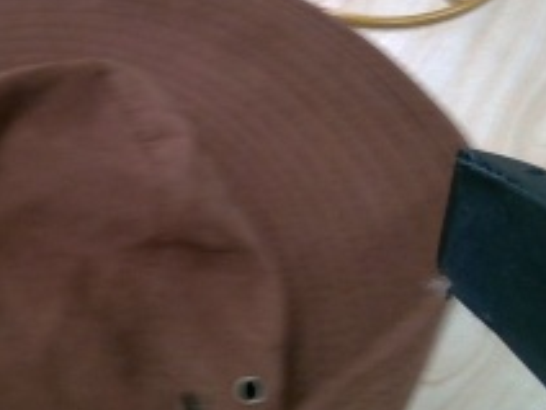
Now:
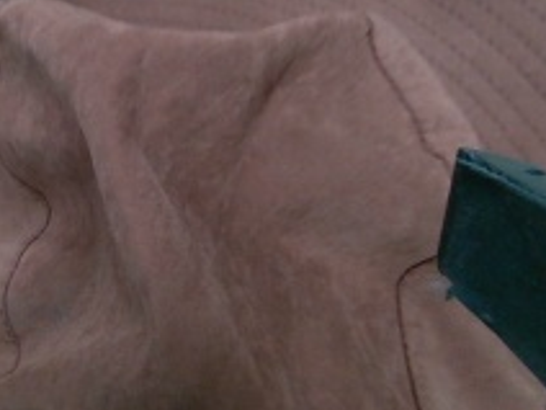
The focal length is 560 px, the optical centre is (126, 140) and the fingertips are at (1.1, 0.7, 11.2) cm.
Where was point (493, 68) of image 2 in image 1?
[275, 94]
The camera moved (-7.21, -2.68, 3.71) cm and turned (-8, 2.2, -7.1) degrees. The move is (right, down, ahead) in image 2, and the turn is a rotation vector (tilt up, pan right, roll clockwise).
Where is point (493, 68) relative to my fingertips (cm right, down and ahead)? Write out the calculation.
Match in image 1: (275, 94)
Lens distortion: small
Without the rotation = (275, 94) rotated by (8, -2.2, 7.1) degrees = (264, 33)
Disparity in x = 264 - 493 = -229 px
Pixels from centre = 264 - 126 = 138 px
Depth = (focal length · move right - pixels from centre · move ahead) / disparity = (560 · (-7.21) - 138 · 3.71) / (-229) = (-4037.6 - 511.98) / (-229) = -4549.58 / (-229) = 19.9 cm
Right of the camera ≈ 13.2 cm
Down from the camera ≈ -2.6 cm
From the fingertips = (right, down, depth) - fingertips = (13.2, -2.6, 19.9) - (1.1, 0.7, 11.2) = (12.1, -3.3, 8.7) cm
Between the fingers? no
